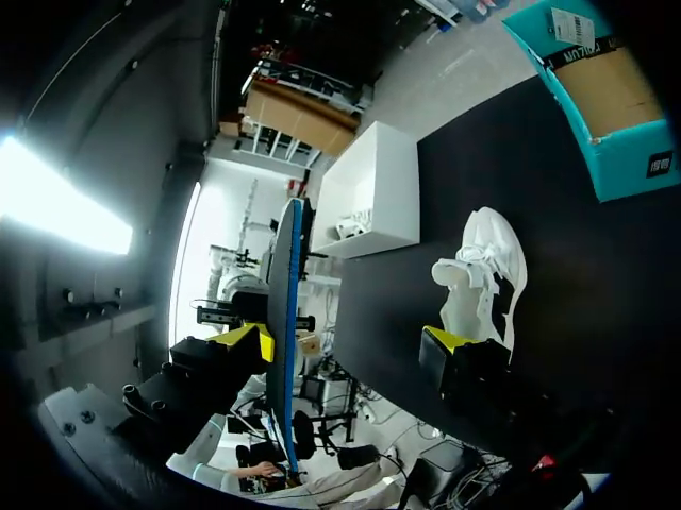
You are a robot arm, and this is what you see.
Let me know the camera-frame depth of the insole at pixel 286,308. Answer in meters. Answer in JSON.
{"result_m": 0.13}
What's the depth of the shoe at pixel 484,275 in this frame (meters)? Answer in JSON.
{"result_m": 0.25}
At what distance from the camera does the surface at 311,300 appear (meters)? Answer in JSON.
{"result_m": 3.45}
